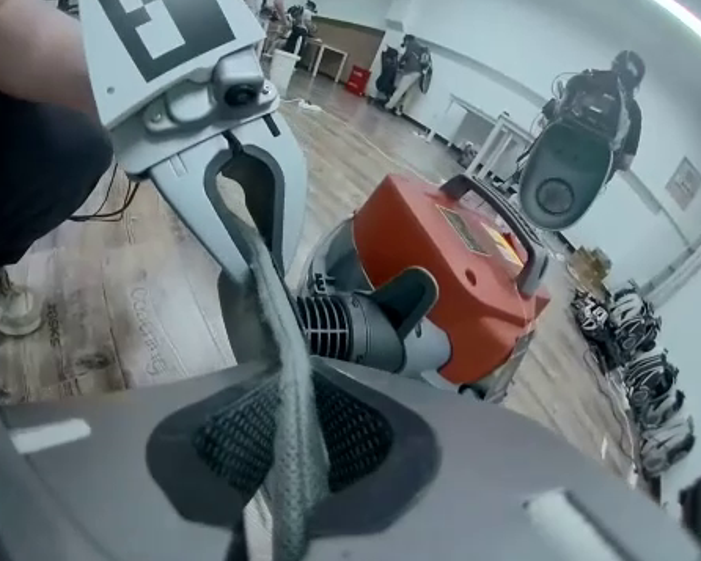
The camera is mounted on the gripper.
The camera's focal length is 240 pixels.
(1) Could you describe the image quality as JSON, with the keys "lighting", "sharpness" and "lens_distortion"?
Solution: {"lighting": "bright indoor light", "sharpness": "somewhat soft", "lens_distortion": "strong wide-angle, with a tilted view"}
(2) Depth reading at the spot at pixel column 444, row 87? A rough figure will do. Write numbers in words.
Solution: Three hundred fifteen centimetres.
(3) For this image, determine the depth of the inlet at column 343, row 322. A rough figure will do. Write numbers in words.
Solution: Fifteen centimetres.
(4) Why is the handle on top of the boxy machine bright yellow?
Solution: It isn't yellow; the handle is dark grey or black.
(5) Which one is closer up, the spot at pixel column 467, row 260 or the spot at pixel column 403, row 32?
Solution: The spot at pixel column 467, row 260.
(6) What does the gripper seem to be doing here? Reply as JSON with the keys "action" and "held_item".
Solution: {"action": "holding or pulling a strip of material over a dark grey surface", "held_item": "a long, narrow, greyish fabric-like strip"}
